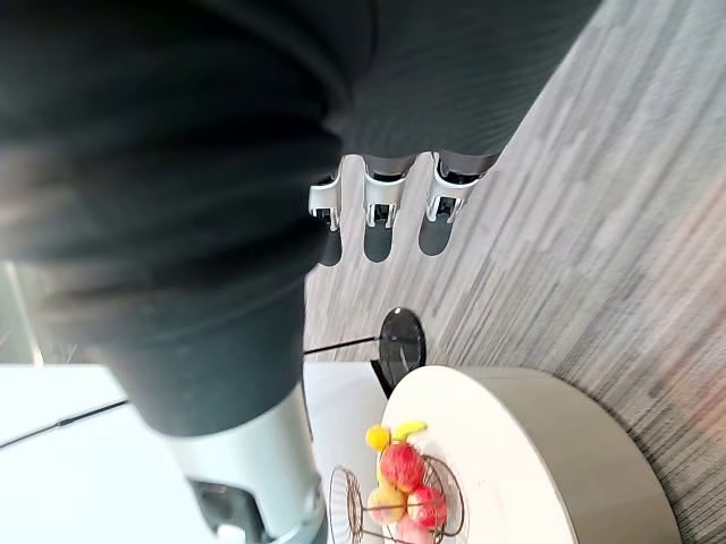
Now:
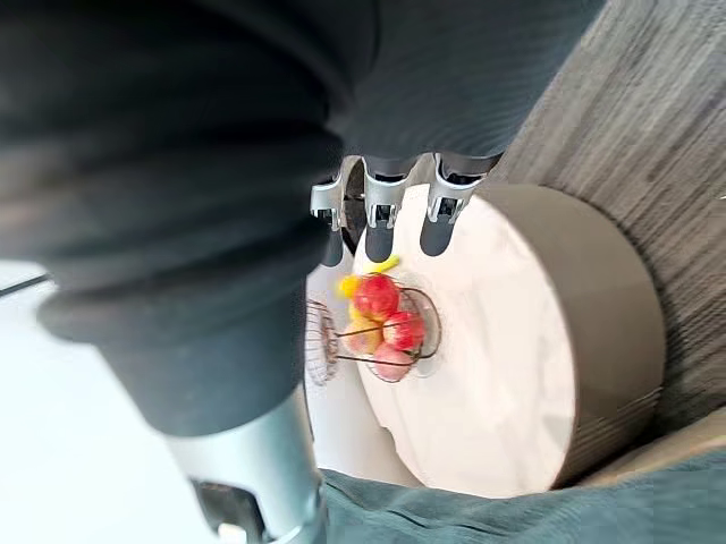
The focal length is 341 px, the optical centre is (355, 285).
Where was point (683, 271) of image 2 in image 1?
[694, 489]
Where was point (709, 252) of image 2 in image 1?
[711, 475]
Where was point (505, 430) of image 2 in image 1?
out of view
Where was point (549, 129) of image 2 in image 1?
[561, 328]
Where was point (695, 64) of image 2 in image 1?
[680, 308]
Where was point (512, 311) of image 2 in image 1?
[528, 516]
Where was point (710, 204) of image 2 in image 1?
[709, 431]
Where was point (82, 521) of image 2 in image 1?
out of view
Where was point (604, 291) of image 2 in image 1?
[614, 506]
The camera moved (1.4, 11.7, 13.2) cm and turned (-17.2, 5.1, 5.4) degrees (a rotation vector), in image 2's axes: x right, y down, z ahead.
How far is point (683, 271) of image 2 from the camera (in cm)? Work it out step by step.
Same point in image 1: (694, 489)
Lens distortion: too large to triangulate
Estimated depth: about 48.6 cm
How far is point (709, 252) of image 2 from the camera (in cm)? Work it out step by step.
Same point in image 1: (711, 475)
Lens distortion: too large to triangulate
Estimated depth: about 45.7 cm
